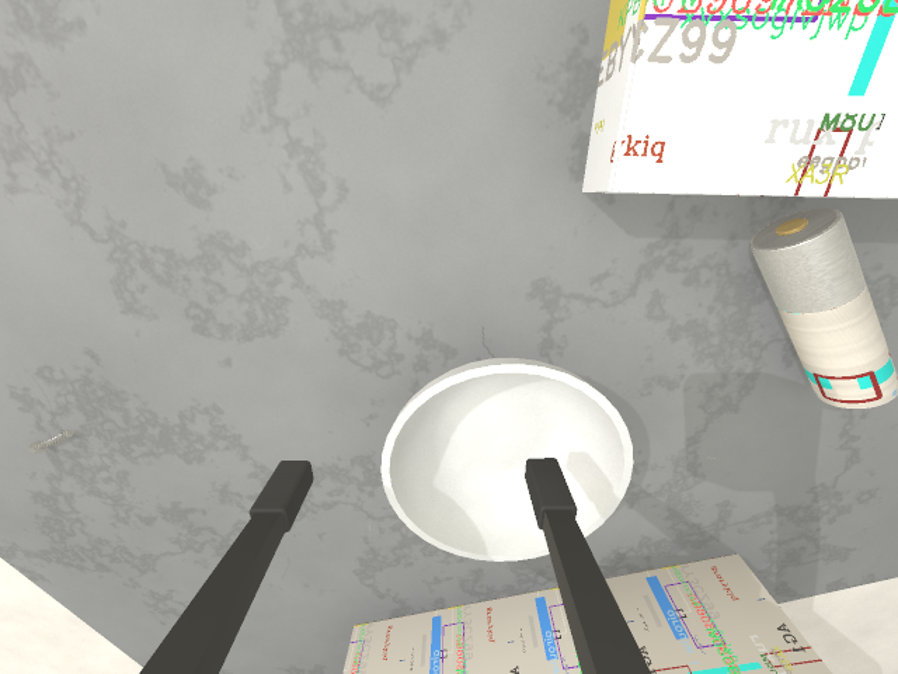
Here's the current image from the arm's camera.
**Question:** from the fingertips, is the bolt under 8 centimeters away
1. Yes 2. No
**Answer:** 2. No

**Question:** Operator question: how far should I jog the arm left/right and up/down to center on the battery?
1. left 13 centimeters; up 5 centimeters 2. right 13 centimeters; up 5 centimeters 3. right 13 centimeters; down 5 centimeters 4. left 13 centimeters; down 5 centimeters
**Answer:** 2. right 13 centimeters; up 5 centimeters

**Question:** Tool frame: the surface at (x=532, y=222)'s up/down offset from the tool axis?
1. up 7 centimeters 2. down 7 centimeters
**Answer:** 1. up 7 centimeters

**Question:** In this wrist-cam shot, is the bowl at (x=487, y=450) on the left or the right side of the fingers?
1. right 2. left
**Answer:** 1. right

